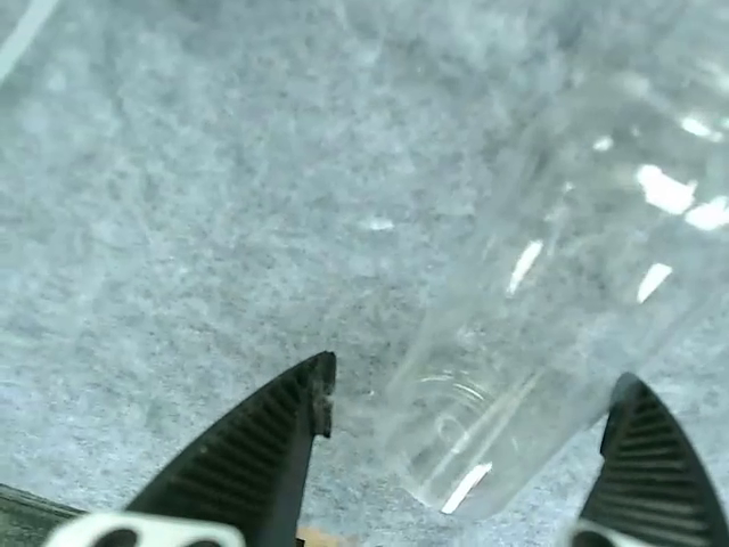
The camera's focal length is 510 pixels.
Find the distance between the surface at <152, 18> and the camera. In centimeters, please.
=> Its depth is about 9.7 cm.
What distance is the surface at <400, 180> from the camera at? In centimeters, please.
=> The camera is 11.3 cm from the surface at <400, 180>.
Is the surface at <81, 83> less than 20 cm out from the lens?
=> Yep.
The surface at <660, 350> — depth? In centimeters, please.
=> 13.6 cm, roughly.
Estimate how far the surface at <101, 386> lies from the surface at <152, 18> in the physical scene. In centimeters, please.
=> Roughly 11.5 cm.
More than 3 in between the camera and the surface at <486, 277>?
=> Yep.
